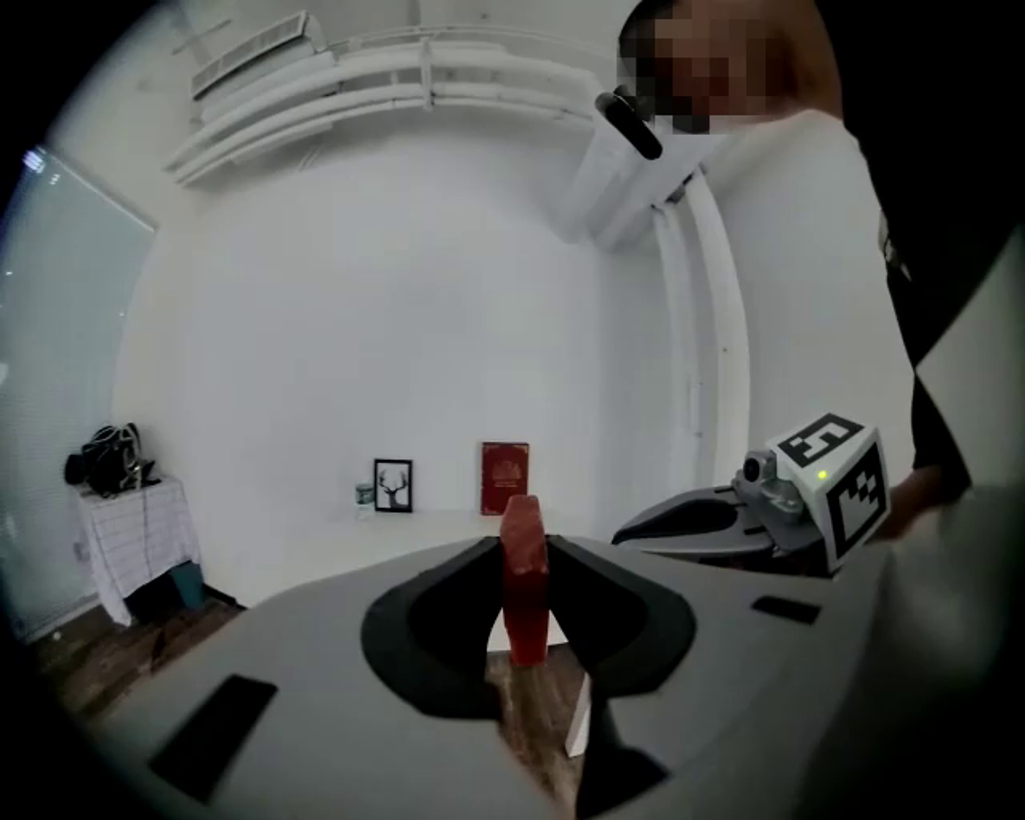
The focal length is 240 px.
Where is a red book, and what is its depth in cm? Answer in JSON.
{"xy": [505, 479], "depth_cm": 88.5}
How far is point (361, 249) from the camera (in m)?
0.868
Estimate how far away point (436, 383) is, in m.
0.903
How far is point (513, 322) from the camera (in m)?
0.958
